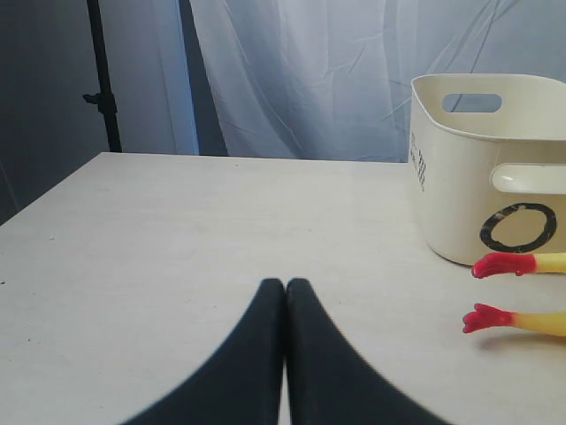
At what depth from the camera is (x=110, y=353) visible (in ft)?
1.18

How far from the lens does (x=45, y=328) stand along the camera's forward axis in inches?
15.22

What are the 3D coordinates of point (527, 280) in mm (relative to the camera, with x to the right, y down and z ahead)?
(238, 84, 425)

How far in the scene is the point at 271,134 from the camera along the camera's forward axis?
0.96 m

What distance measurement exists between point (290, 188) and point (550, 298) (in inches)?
13.00

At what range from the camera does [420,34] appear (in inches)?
28.82

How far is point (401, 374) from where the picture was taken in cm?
33.5

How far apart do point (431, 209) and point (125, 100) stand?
0.92 m

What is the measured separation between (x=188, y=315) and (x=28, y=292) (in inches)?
6.57

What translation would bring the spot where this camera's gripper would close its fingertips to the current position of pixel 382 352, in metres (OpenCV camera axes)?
(0.079, 0.097, 0.233)

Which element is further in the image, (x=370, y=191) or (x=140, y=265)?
(x=370, y=191)

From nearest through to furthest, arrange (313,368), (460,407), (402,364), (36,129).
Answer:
1. (313,368)
2. (460,407)
3. (402,364)
4. (36,129)

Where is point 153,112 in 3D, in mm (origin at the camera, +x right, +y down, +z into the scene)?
(-337, -212, 1146)

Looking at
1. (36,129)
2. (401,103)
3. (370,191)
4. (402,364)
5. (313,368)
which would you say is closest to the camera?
(313,368)

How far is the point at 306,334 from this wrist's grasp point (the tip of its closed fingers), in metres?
0.03

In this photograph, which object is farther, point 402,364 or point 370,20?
point 370,20

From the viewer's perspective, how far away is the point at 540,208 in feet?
1.30

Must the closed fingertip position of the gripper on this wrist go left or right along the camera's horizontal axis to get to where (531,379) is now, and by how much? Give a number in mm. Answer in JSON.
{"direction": "right", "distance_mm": 184}

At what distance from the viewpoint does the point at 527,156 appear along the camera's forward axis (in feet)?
1.22

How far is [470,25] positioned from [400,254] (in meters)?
0.45

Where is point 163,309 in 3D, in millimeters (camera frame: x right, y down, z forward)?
(-109, 107, 403)

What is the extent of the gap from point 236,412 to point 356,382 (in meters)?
0.02

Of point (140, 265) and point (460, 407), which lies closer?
point (460, 407)

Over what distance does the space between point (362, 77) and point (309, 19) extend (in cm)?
13.7

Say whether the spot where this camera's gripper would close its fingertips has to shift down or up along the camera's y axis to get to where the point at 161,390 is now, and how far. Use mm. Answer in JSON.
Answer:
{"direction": "down", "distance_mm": 115}

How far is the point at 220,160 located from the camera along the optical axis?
0.71m

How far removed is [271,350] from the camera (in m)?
0.08
